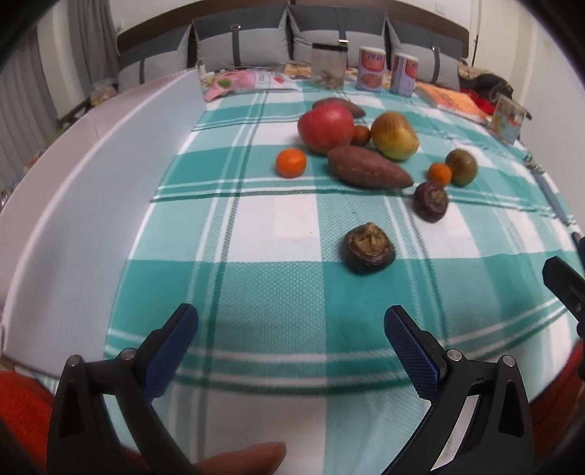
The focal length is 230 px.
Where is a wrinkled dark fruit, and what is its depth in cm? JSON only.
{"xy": [368, 249], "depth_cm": 15.3}
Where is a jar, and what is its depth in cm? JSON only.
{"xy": [328, 66], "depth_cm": 39.5}
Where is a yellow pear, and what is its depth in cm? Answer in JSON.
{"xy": [395, 136], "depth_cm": 21.7}
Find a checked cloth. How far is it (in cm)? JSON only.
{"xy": [278, 292], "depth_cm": 16.0}
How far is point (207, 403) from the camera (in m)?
0.112
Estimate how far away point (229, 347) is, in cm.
13.6
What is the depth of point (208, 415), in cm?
10.7
